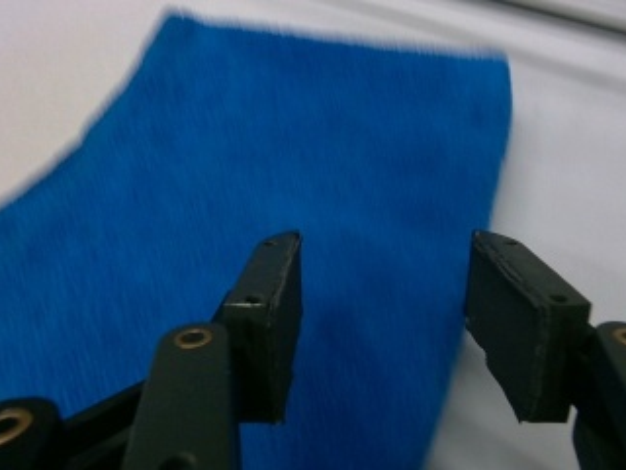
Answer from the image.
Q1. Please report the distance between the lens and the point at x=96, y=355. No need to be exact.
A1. From where the picture was taken, the point at x=96, y=355 is about 5 inches away.

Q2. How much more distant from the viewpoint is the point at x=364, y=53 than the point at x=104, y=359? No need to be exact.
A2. Relative to the camera, the point at x=364, y=53 is deeper than the point at x=104, y=359 by 2 inches.

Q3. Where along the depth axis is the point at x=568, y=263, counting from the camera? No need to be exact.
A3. Relative to the camera, the point at x=568, y=263 sits at a depth of 5 inches.

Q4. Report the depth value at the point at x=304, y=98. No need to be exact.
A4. Looking through the camera, the point at x=304, y=98 is about 7 inches away.

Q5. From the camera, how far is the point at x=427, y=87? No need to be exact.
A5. Seen from the camera, the point at x=427, y=87 lies at a depth of 6 inches.

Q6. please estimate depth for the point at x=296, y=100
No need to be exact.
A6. From where the picture was taken, the point at x=296, y=100 is about 7 inches away.

